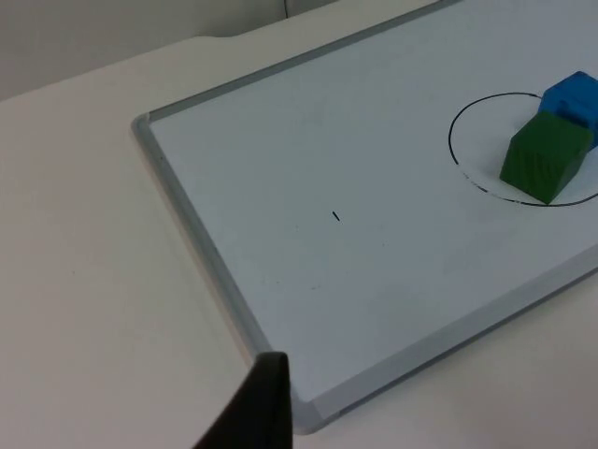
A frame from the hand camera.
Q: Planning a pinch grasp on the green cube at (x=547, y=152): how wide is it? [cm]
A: I'd put it at 6 cm.
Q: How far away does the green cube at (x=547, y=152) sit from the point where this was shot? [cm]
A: Roughly 47 cm from the viewpoint.
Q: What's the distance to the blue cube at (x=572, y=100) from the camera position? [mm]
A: 498 mm from the camera.
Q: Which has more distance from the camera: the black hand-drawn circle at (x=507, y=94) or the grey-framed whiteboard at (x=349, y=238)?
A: The more distant is the black hand-drawn circle.
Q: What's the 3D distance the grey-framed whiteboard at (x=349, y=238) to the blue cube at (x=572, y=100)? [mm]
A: I'd say 225 mm.
